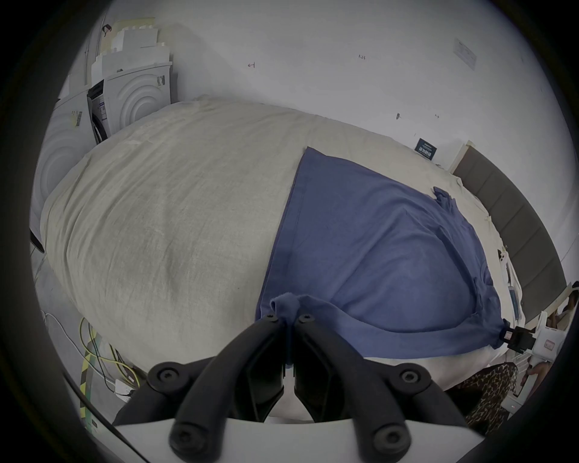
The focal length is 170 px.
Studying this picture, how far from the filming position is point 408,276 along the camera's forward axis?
22.2 cm

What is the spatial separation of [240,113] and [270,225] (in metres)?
0.62

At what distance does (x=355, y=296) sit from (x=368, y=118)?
112.8 cm

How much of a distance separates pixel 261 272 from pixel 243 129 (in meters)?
0.46

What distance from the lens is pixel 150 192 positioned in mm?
237

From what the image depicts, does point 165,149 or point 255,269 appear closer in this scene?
point 255,269

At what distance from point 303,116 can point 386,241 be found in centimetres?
76.7

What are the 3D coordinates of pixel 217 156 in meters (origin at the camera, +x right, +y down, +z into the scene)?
(-0.159, -0.166, 0.330)

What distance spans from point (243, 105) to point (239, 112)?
0.759 feet

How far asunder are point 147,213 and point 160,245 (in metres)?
0.08

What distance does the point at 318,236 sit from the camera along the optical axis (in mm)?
242

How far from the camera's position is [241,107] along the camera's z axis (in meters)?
0.69

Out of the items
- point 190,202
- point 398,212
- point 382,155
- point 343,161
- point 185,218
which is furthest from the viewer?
point 382,155

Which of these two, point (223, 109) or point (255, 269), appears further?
point (223, 109)

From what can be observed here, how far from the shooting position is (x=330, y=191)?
0.31m

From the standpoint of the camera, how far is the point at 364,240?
0.25m

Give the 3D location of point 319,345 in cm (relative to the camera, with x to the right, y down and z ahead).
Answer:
(1.3, 5.1, 6.6)

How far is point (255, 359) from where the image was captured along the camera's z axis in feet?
0.19

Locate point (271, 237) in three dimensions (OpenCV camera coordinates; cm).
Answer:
(-2.4, 0.8, 22.6)

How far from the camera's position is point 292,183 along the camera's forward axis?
12.11 inches

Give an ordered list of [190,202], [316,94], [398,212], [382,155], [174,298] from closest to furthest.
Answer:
[174,298] → [190,202] → [398,212] → [382,155] → [316,94]

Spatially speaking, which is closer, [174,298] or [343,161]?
[174,298]

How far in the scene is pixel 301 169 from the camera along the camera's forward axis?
33.9 centimetres
